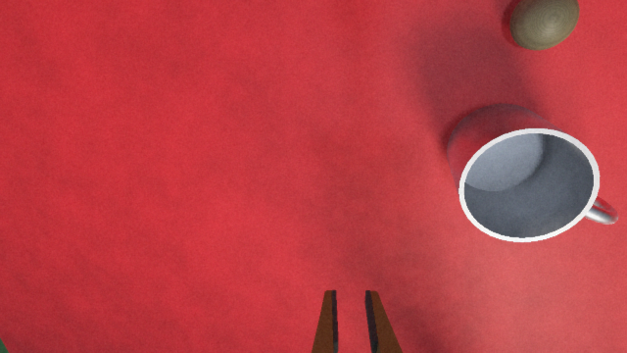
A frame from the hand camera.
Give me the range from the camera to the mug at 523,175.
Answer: 291 millimeters
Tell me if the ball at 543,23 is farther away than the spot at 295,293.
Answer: no
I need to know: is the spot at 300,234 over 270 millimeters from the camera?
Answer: yes
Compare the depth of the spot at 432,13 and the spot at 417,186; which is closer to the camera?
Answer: the spot at 432,13
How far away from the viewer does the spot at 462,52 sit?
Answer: 272 millimeters
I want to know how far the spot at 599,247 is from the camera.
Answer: 302 millimeters
